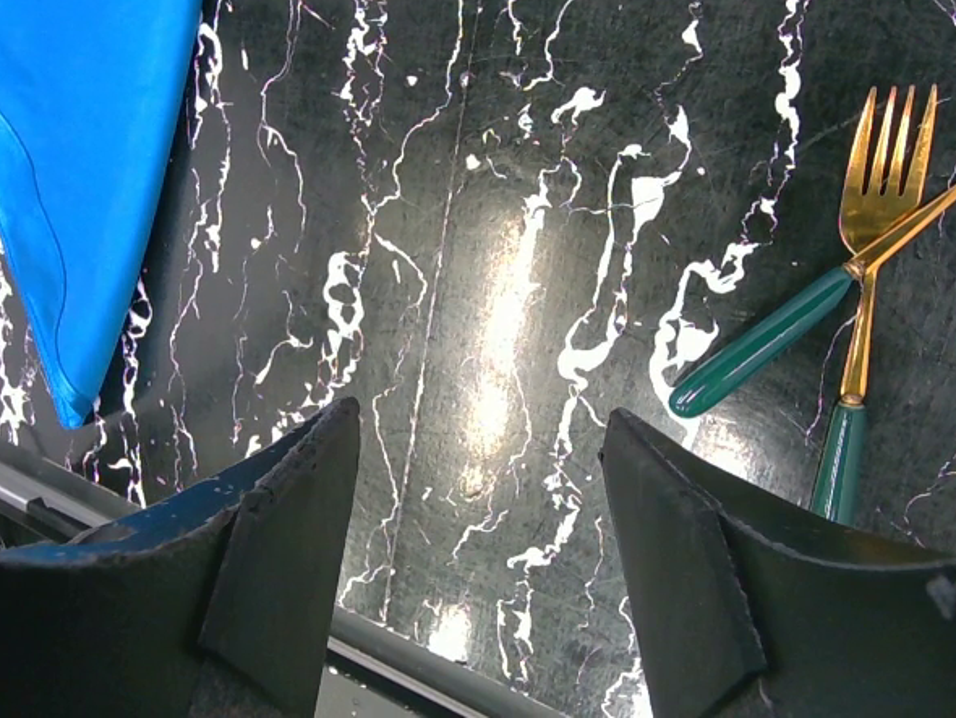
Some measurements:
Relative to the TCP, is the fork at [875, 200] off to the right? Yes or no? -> Yes.
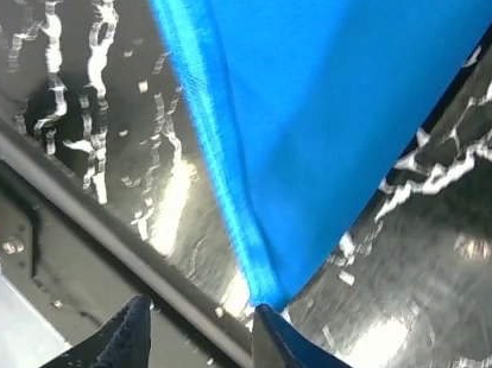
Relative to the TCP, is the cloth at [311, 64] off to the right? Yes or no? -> Yes.
